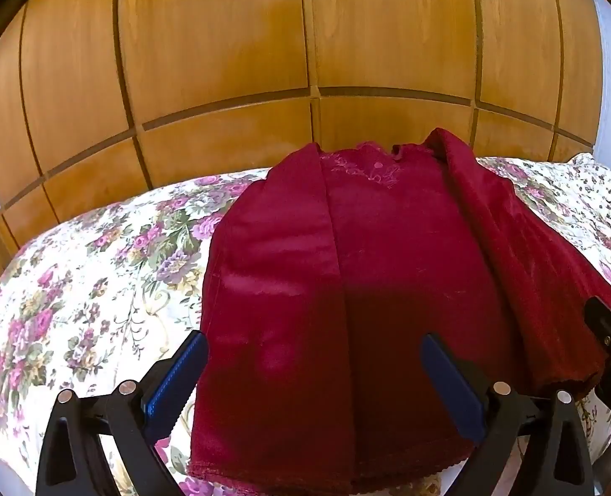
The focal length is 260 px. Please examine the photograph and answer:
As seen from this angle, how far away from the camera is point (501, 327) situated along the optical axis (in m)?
0.146

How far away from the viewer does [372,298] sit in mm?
182

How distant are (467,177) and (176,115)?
522 mm

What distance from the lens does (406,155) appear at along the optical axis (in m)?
0.395

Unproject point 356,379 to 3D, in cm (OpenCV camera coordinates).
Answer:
(3.0, 7.9, 13.9)

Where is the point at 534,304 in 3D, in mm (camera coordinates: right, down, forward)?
(173, 40, 135)

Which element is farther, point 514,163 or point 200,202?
point 514,163

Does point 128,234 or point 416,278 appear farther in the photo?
point 128,234

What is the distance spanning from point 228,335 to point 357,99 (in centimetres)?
48.5

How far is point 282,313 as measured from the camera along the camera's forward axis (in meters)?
0.182

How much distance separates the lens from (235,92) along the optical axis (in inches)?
16.55

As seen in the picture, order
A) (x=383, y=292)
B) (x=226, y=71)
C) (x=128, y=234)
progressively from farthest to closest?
1. (x=226, y=71)
2. (x=128, y=234)
3. (x=383, y=292)

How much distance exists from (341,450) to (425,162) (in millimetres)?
398

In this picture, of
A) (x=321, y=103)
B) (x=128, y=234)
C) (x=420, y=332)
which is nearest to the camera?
(x=420, y=332)

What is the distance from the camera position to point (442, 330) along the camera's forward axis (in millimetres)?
155

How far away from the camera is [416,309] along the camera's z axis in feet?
0.560

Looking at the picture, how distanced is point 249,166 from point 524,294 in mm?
519

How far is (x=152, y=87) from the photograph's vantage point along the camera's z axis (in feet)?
1.225

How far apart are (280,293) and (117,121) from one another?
53.3 centimetres

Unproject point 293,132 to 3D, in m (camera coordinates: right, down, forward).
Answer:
(-0.025, -0.234, 0.488)

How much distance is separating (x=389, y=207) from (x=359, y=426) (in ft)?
0.732

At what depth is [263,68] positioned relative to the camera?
396 mm
